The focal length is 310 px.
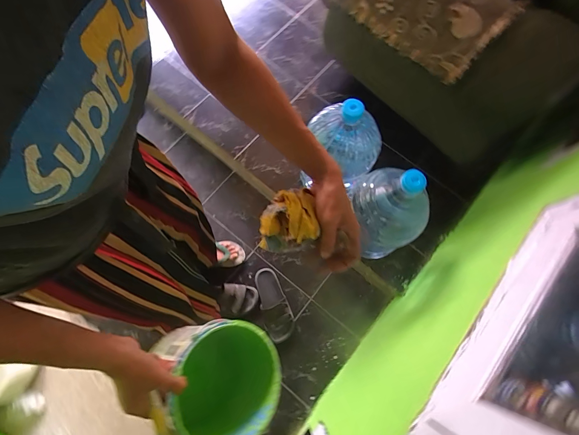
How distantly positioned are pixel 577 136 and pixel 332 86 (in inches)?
33.31

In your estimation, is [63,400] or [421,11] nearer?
[421,11]

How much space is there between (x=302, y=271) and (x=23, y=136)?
42.15 inches

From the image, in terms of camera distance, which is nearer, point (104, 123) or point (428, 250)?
point (104, 123)

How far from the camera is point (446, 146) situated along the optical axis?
110.0cm

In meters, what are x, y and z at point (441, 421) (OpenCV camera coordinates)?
(0.248, 0.333, 0.503)

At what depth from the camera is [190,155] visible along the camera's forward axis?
127.3cm

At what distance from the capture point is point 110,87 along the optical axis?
21.7 centimetres

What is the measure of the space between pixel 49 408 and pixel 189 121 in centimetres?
112.2

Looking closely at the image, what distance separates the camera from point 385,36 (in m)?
0.825

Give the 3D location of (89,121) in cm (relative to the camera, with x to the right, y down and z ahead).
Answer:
(-13.3, -6.4, 20.5)

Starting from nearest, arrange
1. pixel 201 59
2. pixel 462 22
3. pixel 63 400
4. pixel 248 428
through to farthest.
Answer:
pixel 201 59, pixel 248 428, pixel 462 22, pixel 63 400

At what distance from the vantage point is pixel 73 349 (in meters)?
0.351

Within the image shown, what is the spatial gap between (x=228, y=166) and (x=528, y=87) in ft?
3.783

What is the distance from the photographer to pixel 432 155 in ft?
3.728

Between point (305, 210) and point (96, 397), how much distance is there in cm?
111.4

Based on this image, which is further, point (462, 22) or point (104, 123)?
point (462, 22)

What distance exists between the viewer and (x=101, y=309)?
0.545 metres

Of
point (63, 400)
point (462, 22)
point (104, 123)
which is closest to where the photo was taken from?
point (104, 123)

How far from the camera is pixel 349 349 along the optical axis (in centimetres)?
109.8

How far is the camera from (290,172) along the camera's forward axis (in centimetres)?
121.8

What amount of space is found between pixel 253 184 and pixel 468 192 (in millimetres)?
820

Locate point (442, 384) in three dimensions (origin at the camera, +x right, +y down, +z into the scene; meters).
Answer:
(0.281, 0.308, 0.568)
